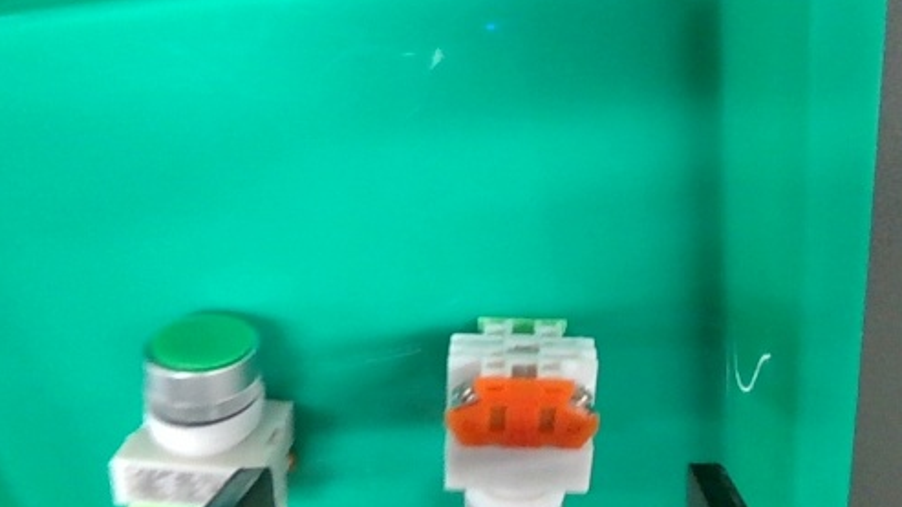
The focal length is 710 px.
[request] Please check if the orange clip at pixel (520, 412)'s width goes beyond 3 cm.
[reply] no
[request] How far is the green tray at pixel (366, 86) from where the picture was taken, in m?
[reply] The camera is 0.168 m from the green tray at pixel (366, 86).
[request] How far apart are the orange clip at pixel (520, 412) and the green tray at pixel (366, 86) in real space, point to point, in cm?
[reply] ~8.7 cm
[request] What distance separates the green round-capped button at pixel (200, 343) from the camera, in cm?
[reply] Depth: 18.4 cm.
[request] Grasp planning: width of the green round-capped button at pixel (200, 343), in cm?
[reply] Looks like 2.7 cm.
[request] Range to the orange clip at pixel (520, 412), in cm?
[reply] 17.6 cm or so.
